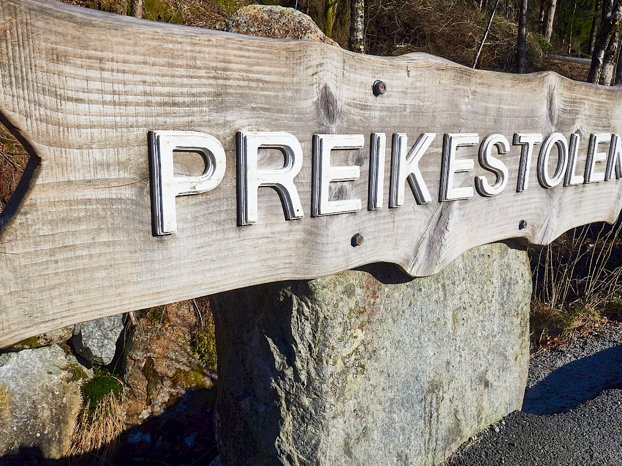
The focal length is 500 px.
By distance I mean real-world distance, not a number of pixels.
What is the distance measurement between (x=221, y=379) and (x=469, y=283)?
1044 mm

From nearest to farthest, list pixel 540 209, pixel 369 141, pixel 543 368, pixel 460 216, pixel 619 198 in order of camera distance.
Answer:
pixel 369 141
pixel 460 216
pixel 540 209
pixel 619 198
pixel 543 368

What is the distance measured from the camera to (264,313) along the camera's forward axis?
1.65 meters

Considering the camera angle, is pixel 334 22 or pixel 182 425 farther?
pixel 334 22

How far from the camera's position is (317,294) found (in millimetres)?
1554

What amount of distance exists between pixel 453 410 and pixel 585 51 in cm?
1832

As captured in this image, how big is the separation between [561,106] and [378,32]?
8.82 metres

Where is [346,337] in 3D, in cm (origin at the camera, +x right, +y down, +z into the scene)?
(11, 34, 163)

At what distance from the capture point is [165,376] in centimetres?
417

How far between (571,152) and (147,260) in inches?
70.5

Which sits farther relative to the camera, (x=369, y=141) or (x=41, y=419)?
(x=41, y=419)

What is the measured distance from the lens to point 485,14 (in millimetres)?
10670

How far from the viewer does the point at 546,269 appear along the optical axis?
4.22m

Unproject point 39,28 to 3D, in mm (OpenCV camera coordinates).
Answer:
(-480, -362, 895)

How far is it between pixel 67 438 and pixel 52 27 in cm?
380

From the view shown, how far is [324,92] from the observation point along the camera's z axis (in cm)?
130

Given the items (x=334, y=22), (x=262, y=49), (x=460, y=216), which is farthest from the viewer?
(x=334, y=22)

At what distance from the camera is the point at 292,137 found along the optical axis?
123 centimetres

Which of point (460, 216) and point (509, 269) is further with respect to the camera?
point (509, 269)

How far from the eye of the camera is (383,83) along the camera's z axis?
4.65ft

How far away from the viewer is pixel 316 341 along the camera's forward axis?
159 centimetres

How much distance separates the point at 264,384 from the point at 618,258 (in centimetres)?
495

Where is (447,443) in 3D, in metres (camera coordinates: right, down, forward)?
(0.56, 0.86, 2.04)
